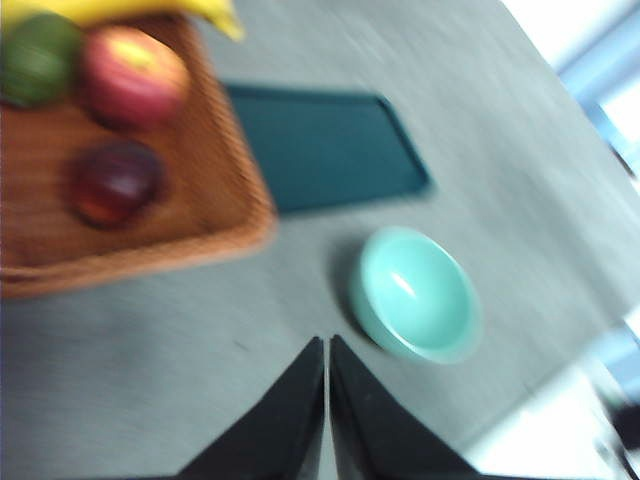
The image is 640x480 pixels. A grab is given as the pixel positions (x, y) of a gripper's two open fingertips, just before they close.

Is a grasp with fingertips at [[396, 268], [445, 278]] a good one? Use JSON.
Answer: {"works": false, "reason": "slips"}

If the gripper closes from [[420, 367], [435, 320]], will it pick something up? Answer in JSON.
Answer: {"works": false, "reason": "too_narrow"}

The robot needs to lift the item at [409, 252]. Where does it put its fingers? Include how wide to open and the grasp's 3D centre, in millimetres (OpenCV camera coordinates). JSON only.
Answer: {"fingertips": [[342, 247], [382, 281]], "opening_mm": 50, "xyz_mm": [33, 24, 432]}

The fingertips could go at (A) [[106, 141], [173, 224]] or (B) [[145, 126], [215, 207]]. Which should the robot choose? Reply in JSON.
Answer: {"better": "A", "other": "misses"}

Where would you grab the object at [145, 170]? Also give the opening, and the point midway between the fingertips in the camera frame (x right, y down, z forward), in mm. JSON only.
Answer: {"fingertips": [[69, 146], [168, 229]], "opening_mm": 86, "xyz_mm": [-144, -36, 317]}

